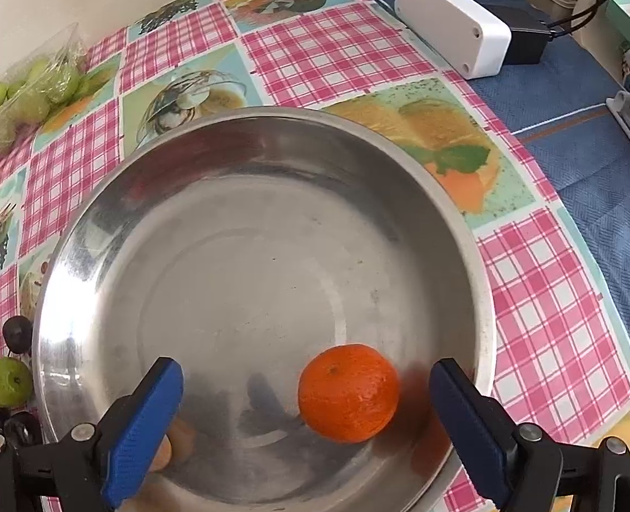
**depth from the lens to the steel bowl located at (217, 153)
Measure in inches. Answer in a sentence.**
The steel bowl located at (217, 153) sits 7.2 in from the camera.

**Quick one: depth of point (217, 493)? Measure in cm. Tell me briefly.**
The z-distance from the camera to point (217, 493) is 13.0 cm.

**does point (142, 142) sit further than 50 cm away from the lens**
No

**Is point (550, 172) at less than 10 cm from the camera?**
No

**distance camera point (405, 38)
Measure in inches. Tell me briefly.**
Point (405, 38) is at a depth of 9.0 in.

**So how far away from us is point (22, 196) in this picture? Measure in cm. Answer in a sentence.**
From where the picture was taken, point (22, 196) is about 23.3 cm away.

